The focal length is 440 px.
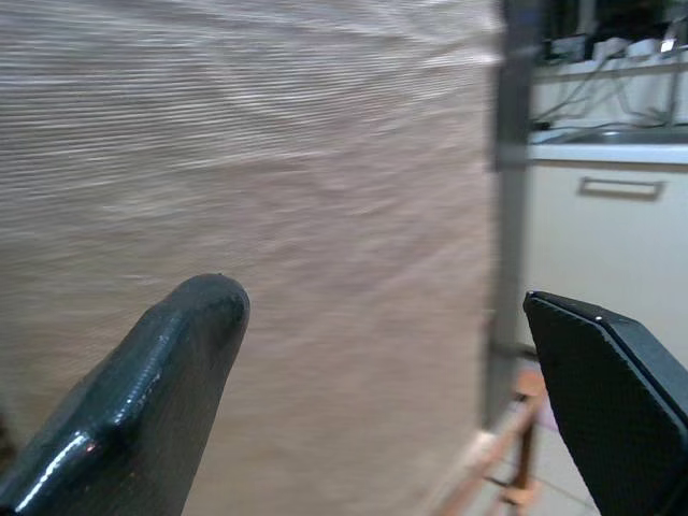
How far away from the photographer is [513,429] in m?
0.467

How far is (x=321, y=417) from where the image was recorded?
244 mm

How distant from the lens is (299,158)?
0.653 ft

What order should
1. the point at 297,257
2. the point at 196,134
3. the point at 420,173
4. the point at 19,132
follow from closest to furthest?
the point at 19,132, the point at 196,134, the point at 297,257, the point at 420,173

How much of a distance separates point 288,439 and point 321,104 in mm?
170

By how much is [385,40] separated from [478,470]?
1.253 feet

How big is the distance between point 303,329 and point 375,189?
0.277 ft

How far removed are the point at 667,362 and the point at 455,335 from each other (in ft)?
0.911

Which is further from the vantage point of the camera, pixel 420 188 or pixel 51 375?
pixel 420 188

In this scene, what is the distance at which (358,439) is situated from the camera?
273 millimetres

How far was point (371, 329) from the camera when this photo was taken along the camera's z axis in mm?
261

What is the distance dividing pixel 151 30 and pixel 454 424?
350 mm

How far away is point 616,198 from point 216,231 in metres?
1.197

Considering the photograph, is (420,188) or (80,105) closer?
(80,105)

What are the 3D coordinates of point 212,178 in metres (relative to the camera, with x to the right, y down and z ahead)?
(-0.053, -0.030, 0.171)

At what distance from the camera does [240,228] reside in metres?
0.185

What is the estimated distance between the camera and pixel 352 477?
275 millimetres

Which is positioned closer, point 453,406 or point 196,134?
point 196,134

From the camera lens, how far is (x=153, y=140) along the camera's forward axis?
153mm

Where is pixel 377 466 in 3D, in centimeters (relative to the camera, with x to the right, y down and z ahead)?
(2.1, 14.1, 29.4)

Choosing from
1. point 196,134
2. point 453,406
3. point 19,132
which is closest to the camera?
point 19,132

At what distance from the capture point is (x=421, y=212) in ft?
0.901

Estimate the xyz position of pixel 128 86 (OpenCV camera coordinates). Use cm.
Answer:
(-7.2, -5.6, 14.4)
